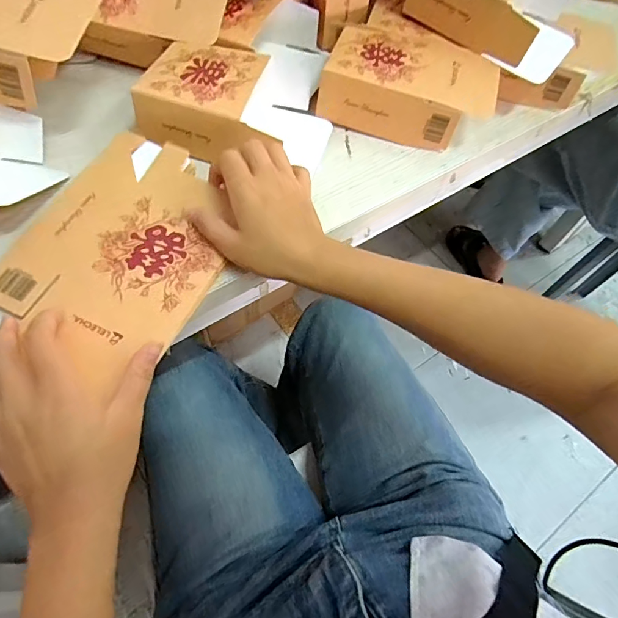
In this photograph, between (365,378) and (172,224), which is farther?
(365,378)

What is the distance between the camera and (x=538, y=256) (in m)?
1.327

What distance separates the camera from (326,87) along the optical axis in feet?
1.414

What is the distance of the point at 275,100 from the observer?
0.469 meters

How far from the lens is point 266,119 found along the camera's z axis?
45.9 centimetres

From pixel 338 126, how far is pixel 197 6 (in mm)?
182

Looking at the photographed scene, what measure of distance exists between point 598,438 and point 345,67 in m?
0.377

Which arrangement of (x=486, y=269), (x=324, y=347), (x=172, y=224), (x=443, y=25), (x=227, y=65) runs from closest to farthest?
1. (x=172, y=224)
2. (x=227, y=65)
3. (x=443, y=25)
4. (x=324, y=347)
5. (x=486, y=269)

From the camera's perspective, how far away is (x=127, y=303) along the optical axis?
322 mm

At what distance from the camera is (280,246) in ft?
1.041

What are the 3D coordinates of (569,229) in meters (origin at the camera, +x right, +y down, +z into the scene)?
(0.765, -0.232, 1.293)

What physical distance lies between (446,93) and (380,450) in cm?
36.8

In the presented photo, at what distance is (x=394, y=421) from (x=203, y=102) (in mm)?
371

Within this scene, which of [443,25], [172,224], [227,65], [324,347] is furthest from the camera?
[324,347]

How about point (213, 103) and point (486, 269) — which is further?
point (486, 269)

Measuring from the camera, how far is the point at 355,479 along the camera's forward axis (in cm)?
46.9

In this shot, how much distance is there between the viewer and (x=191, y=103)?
1.254ft

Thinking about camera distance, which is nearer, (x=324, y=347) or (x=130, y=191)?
(x=130, y=191)

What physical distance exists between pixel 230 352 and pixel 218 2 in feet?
2.577

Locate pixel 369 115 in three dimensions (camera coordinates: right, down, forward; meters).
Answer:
(0.060, -0.195, 0.442)

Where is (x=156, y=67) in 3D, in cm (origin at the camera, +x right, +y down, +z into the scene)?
(-14.0, -22.1, 40.3)

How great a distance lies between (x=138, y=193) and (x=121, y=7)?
218mm

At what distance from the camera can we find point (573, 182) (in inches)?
33.70
